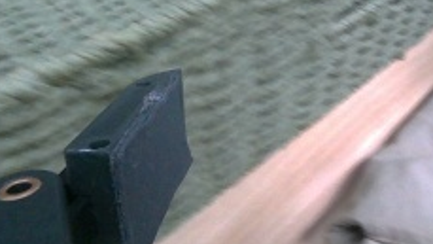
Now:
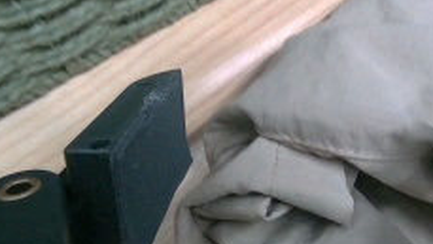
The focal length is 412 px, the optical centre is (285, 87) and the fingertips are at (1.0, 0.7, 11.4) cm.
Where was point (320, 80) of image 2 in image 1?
[403, 203]
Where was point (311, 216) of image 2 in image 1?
out of view
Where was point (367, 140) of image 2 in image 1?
out of view
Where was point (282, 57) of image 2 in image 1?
[373, 181]
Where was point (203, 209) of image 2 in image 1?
out of view
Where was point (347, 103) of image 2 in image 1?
[422, 219]
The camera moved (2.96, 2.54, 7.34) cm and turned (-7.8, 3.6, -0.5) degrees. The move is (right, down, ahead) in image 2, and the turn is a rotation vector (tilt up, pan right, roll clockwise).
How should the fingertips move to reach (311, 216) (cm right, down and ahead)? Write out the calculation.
Match in image 1: out of view, so can't triangulate
Depth ~ 10.6 cm
Right of the camera = (x - centre x) * depth / focal length = (311 - 285) * 10.6 / 412 = 0.7 cm
Down from the camera = (y - centre y) * depth / focal length = (216 - 87) * 10.6 / 412 = 3.3 cm
Offset = (right, down, depth) - fingertips = (0.7, 3.3, 10.6) - (1.0, 0.7, 11.4) = (-0.3, 2.6, -0.8) cm
Would closing now pinch that exact spot? no
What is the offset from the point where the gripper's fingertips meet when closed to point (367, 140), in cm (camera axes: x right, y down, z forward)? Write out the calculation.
Match in image 1: out of view, so can't triangulate
Depth ~ 9.8 cm
Right of the camera = (x - centre x) * depth / focal length = (367 - 285) * 9.8 / 412 = 2.0 cm
Down from the camera = (y - centre y) * depth / focal length = (140 - 87) * 9.8 / 412 = 1.3 cm
Offset = (right, down, depth) - fingertips = (2.0, 1.3, 9.8) - (1.0, 0.7, 11.4) = (1.0, 0.6, -1.6) cm
Would closing now pinch that exact spot? yes
